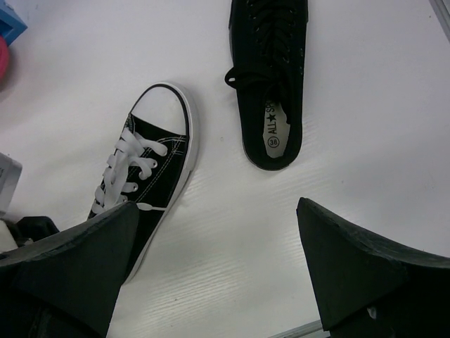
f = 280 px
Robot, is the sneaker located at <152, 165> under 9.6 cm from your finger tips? No
